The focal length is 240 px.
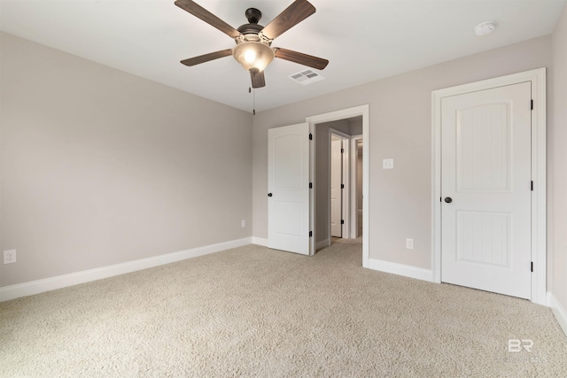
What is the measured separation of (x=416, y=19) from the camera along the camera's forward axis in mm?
1985

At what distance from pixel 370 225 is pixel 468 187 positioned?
3.64 ft

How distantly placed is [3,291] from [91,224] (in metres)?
0.83

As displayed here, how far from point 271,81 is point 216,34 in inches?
41.8

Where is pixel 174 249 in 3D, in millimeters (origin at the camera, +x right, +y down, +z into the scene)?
(-1519, 837, 3396)

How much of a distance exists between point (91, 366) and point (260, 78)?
235 centimetres

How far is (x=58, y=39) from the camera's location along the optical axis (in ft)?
7.55

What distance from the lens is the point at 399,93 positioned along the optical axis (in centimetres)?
293

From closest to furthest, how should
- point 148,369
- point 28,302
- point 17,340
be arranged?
1. point 148,369
2. point 17,340
3. point 28,302

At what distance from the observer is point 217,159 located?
155 inches

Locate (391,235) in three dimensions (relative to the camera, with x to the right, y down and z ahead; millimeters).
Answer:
(1316, 563, 2990)

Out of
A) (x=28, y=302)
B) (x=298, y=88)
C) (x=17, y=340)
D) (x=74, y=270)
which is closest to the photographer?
(x=17, y=340)

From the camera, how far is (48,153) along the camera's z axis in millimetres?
2422

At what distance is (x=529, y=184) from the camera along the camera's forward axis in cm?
221

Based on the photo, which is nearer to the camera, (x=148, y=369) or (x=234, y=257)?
(x=148, y=369)

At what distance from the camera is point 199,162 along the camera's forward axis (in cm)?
369

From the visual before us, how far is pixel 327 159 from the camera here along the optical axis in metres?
4.36

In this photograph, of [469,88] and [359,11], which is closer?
[359,11]

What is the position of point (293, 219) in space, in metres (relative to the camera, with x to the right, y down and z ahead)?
(0.16, 0.48, 3.89)

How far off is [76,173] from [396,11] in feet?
11.0

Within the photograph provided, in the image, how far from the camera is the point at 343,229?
505cm

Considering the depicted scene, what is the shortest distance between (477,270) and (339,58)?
2585mm

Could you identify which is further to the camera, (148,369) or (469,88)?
(469,88)
